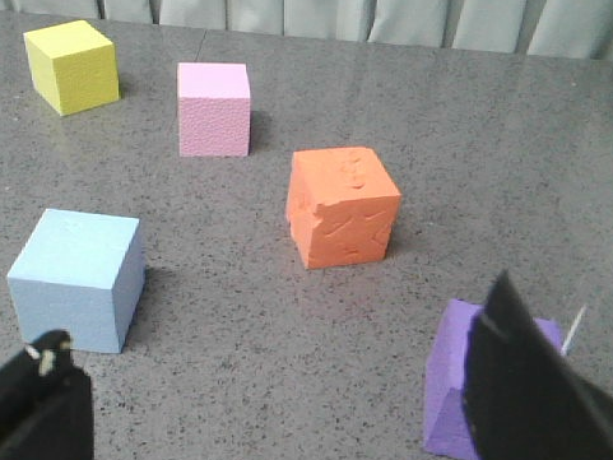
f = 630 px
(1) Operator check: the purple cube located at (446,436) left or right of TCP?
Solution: right
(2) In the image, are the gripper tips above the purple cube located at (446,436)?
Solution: yes
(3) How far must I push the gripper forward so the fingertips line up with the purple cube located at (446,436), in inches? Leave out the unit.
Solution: 6.6
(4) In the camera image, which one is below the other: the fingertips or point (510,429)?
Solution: point (510,429)
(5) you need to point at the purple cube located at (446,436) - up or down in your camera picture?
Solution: down
